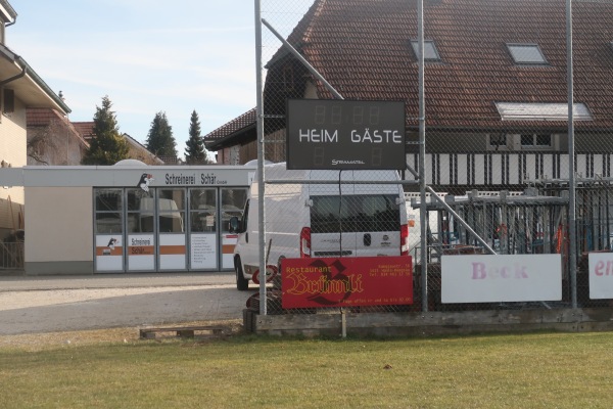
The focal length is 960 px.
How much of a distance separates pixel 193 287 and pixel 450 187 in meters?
7.73

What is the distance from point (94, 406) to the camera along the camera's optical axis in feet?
26.0

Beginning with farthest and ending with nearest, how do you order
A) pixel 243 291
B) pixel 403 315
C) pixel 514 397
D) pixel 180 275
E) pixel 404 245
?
pixel 180 275 > pixel 243 291 > pixel 404 245 > pixel 403 315 > pixel 514 397

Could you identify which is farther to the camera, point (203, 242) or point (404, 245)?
point (203, 242)

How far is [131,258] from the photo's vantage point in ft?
86.4

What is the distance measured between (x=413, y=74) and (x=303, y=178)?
13224 mm

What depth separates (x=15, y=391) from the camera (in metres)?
8.69

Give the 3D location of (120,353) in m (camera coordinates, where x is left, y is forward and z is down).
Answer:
(2.19, 11.32, 1.75)

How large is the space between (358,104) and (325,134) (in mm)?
631

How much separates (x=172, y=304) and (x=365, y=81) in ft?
39.3

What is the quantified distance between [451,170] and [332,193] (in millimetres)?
11382

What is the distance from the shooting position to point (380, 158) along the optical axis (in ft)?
42.5

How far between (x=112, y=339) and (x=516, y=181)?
16.4 m

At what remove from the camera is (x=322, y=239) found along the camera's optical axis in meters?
15.2

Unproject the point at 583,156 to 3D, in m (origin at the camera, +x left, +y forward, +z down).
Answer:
(-7.92, 27.52, -1.36)

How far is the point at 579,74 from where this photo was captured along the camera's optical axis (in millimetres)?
29484

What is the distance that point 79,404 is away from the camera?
8.02 metres

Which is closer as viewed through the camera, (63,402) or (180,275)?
(63,402)

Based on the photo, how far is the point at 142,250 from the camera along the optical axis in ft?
86.5

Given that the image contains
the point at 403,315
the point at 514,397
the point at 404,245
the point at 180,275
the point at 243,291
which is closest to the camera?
the point at 514,397

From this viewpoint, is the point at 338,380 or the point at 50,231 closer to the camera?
the point at 338,380

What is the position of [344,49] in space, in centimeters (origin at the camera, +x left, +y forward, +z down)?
(-110, 2773, -445)

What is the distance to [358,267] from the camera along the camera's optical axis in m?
12.7
